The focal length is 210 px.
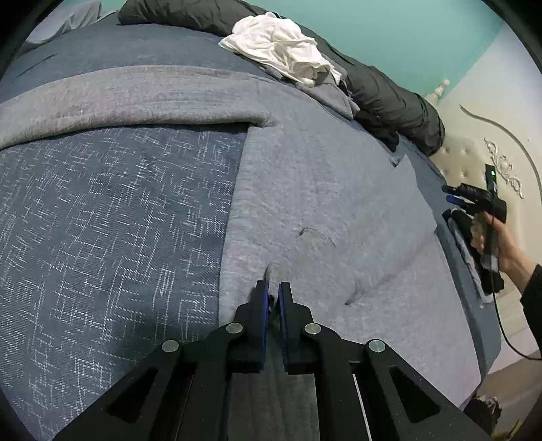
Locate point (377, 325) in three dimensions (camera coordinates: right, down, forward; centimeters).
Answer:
(9.9, 8.9, 16.4)

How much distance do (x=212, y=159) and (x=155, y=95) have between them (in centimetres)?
11.1

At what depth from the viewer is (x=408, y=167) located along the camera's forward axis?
1.322 ft

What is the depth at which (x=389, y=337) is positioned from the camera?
16.2 centimetres

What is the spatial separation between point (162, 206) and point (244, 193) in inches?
2.47

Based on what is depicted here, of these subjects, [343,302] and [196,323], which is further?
[343,302]

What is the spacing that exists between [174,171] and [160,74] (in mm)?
186

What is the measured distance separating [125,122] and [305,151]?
0.210 metres

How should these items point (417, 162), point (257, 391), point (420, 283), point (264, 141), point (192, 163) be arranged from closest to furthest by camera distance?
point (257, 391) < point (192, 163) < point (264, 141) < point (420, 283) < point (417, 162)

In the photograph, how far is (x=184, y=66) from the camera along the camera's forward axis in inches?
9.06

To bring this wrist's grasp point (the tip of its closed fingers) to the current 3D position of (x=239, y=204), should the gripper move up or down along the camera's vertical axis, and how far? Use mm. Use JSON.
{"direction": "up", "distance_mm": 54}

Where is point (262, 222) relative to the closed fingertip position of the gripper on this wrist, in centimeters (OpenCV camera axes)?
(-0.6, -4.1, 2.4)

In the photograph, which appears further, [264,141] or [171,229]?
[264,141]

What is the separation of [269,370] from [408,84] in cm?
155.0

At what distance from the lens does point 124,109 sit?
0.441ft

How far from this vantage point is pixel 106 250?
100mm

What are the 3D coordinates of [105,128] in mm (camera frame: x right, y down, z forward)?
(-153, -95, 129)

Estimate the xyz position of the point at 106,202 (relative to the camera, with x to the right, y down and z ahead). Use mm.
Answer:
(-116, -20, 112)

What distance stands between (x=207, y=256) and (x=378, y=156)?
1.358 feet

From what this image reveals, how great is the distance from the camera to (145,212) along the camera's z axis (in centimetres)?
12.6

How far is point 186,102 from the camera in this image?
0.183 metres

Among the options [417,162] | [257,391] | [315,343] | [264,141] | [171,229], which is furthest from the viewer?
[417,162]

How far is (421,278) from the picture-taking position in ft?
0.800

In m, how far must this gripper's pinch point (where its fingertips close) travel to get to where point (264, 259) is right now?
0.017

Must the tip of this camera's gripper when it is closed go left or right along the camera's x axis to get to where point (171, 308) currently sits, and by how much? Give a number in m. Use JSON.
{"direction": "left", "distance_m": 0.059}

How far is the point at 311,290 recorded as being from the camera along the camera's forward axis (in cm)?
13.6

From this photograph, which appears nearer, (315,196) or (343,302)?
(343,302)
